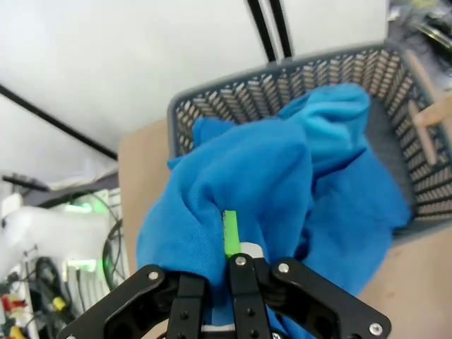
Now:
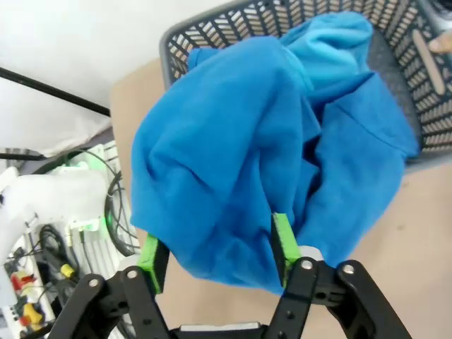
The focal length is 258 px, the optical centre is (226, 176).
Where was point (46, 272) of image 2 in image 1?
[38, 301]
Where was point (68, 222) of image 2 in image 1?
[66, 259]
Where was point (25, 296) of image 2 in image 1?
[13, 319]
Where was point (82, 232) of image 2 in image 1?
[78, 271]
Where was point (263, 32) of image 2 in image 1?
[265, 103]
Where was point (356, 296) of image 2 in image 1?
on the gripper
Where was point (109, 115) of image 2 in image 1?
[117, 160]
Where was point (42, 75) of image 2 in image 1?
[57, 110]
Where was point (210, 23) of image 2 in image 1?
[216, 92]
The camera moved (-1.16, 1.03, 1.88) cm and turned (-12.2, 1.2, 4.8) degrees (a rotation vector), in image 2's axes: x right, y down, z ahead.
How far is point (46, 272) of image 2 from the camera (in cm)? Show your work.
Same point in image 1: (38, 301)
Lens distortion: too large to triangulate
Depth ≈ 69.1 cm
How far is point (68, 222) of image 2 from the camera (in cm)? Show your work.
Same point in image 1: (66, 259)
Lens distortion: too large to triangulate
Depth ≈ 51.1 cm
